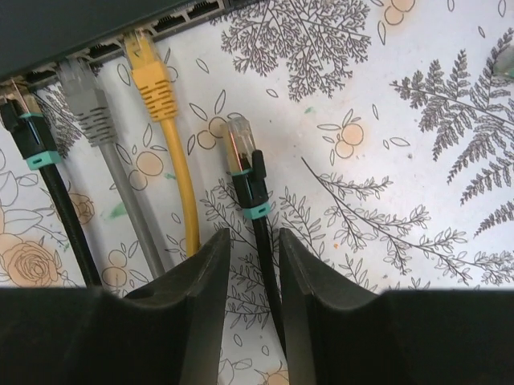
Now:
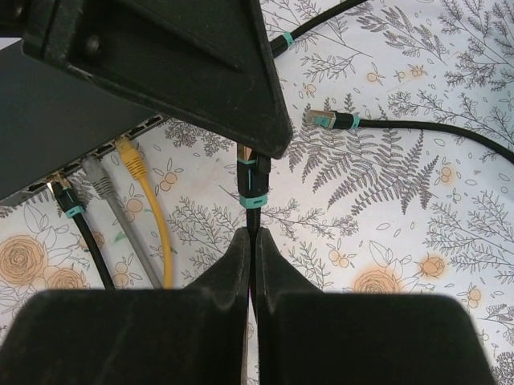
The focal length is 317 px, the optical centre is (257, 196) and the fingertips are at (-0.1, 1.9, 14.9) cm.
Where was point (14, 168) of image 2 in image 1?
out of view
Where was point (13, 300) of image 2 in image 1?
out of view
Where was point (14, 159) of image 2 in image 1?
out of view
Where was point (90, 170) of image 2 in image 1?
[73, 89]
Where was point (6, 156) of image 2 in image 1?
out of view
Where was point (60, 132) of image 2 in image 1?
out of view
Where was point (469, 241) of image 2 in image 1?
out of view
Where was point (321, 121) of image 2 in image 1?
out of view
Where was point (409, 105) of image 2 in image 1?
out of view
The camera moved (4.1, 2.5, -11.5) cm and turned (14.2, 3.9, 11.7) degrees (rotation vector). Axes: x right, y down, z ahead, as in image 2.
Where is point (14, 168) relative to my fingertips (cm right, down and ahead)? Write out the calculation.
Match in image 1: out of view, so can't triangulate
Depth ~ 22.9 cm
Right of the camera ~ -17.9 cm
Down from the camera ~ -2.1 cm
From the fingertips = (right, down, depth) - fingertips = (-17.9, -2.1, 22.9) - (-0.1, 1.9, 14.9) = (-17.8, -4.0, 8.0) cm
Between the fingers? no
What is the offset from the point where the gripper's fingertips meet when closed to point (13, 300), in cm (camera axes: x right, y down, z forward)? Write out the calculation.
Match in image 1: out of view, so can't triangulate
Depth ~ 24.5 cm
Right of the camera ~ -19.2 cm
Down from the camera ~ 8.2 cm
From the fingertips = (right, down, depth) - fingertips = (-19.2, 8.2, 24.5) - (-0.1, 1.9, 14.9) = (-19.1, 6.3, 9.6) cm
Between the fingers? no
